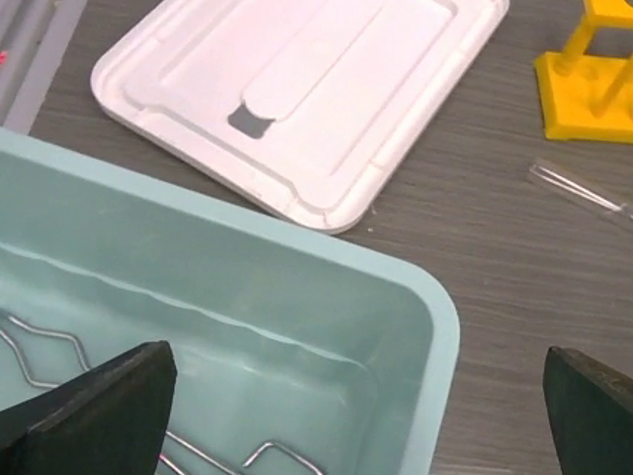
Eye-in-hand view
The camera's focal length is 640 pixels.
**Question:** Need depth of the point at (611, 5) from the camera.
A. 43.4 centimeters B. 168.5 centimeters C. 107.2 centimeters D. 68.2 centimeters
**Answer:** A

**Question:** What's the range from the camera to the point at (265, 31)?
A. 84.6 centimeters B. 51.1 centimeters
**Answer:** B

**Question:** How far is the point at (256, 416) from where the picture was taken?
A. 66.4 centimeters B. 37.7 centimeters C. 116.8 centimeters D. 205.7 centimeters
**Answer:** B

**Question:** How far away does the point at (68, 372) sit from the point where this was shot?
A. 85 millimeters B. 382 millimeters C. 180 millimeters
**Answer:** B

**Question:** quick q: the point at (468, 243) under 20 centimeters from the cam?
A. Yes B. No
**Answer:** B

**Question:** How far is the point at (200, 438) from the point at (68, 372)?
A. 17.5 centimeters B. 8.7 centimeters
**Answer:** B

